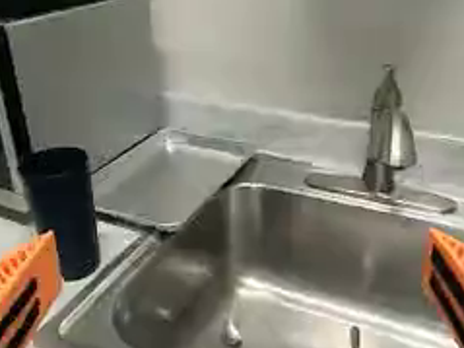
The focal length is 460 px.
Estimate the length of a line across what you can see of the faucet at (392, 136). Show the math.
Actual span ≈ 17.0 cm
Opposite edges: (386, 192), (399, 88)
Span in pixels = √((399 - 386)² + (192 - 88)²) = 105 px
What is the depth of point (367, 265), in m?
0.76
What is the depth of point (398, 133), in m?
0.55
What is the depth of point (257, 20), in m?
0.85
